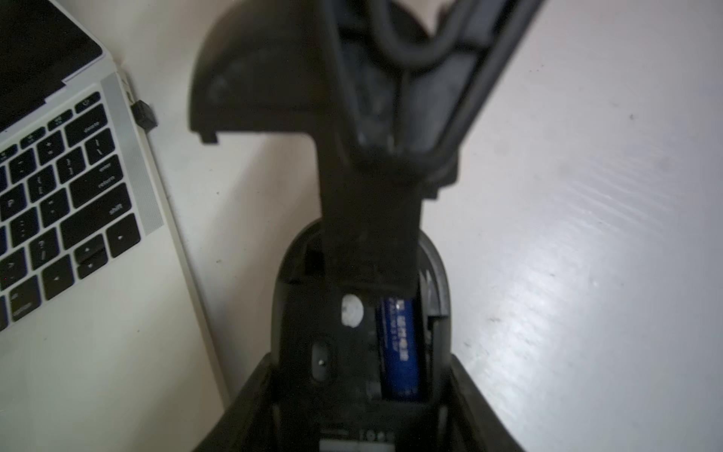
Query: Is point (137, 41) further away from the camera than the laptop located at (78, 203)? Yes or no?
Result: yes
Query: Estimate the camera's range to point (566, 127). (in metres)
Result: 0.115 metres
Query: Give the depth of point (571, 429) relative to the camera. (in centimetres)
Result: 9.0 centimetres
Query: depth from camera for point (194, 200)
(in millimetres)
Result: 142 millimetres
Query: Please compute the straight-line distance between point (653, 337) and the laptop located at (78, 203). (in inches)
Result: 11.2 inches
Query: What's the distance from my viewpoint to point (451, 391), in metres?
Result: 0.072 metres
